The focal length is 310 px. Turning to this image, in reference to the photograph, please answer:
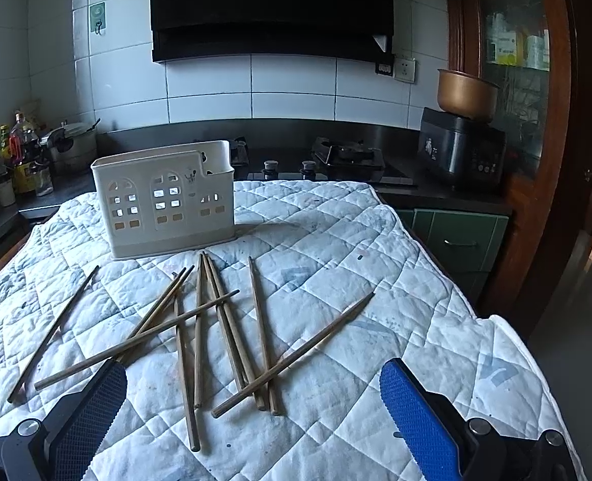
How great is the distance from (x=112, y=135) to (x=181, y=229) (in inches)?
38.64

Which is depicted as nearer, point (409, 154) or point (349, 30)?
point (349, 30)

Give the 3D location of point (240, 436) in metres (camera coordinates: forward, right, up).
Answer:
(0.198, -0.038, -0.146)

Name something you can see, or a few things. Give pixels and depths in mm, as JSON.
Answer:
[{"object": "white utensil holder", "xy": [164, 199], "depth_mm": 397}, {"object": "quilted cloth", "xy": [353, 461], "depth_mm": 186}]

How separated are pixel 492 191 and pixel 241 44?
3.336 ft

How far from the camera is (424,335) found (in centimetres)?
31.2

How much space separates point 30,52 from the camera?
82.9cm

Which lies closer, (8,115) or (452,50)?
(8,115)

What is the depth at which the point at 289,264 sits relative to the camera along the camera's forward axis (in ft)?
1.39

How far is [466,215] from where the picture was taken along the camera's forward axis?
2.824 ft

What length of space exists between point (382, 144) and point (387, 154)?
0.06 m

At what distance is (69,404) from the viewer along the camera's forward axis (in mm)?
63

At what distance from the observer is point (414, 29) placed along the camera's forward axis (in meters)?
1.06

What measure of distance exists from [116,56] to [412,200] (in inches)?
47.78

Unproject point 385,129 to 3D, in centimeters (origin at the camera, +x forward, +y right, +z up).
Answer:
(124.1, 38.6, 47.2)

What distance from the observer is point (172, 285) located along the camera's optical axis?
351 millimetres

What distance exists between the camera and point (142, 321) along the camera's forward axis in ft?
0.96

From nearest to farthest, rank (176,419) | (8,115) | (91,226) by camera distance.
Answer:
(176,419)
(91,226)
(8,115)
